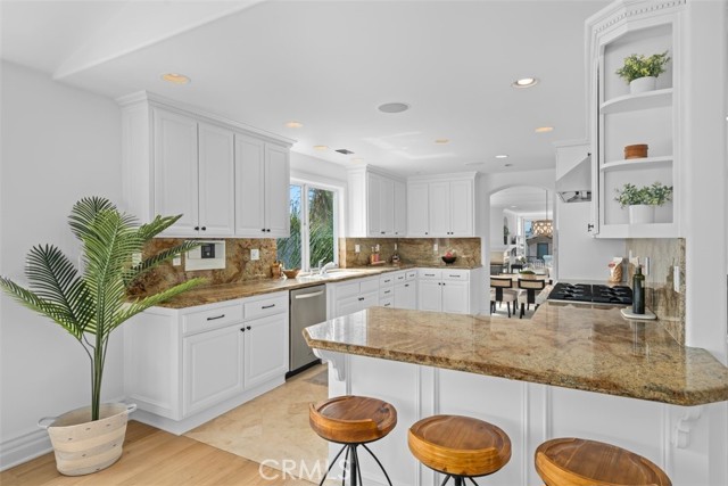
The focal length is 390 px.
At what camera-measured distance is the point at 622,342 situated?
5.52 feet

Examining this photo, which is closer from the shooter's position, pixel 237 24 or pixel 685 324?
pixel 685 324

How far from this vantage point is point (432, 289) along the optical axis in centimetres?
621

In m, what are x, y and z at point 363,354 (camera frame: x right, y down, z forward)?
(0.00, 0.46, 1.61)

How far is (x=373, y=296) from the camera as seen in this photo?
5.09 metres

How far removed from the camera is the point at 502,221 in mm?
11938

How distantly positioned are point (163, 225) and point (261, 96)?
117 cm

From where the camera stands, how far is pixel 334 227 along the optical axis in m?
5.76

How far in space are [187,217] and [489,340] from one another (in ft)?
8.23

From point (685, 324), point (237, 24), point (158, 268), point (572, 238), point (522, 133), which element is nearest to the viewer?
point (685, 324)

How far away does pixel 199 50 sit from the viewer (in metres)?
2.20

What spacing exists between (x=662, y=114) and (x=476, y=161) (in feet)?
12.0

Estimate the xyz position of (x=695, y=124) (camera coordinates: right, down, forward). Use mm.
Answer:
(1241, -443, 1467)

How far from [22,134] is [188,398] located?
2012 mm

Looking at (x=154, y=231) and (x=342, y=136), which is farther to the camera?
(x=342, y=136)

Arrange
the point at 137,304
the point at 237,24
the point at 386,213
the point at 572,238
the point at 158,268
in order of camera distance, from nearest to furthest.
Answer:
the point at 237,24
the point at 137,304
the point at 158,268
the point at 572,238
the point at 386,213

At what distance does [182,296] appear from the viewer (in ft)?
9.80

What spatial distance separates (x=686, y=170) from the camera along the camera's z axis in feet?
4.90

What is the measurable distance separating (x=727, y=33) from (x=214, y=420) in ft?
11.8

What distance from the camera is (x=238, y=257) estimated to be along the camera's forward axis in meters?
3.99

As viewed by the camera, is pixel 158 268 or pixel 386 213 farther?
pixel 386 213

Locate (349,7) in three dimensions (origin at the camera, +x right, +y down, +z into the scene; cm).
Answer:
(-6, -107, 179)

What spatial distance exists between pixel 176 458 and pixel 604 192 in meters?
2.84
